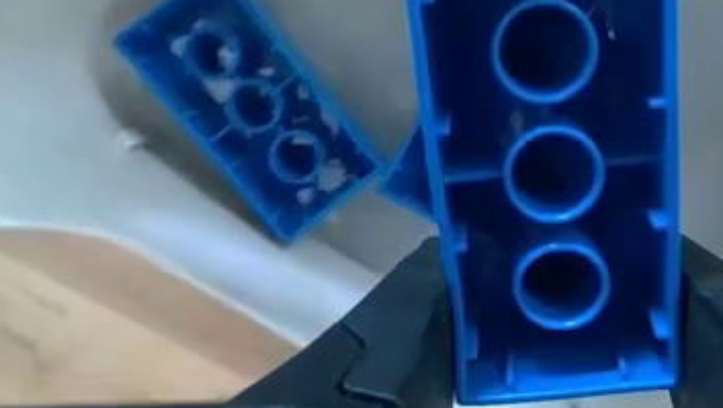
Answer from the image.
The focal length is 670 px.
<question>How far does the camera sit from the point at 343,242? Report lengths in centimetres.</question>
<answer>20.1 cm.</answer>
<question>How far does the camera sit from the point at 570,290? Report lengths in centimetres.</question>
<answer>9.0 cm.</answer>
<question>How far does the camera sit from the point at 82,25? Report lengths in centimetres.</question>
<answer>16.9 cm.</answer>
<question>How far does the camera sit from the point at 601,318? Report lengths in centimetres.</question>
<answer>8.9 cm.</answer>
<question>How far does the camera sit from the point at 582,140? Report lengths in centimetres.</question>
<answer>7.9 cm.</answer>
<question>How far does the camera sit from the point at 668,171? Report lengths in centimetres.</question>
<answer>7.6 cm.</answer>
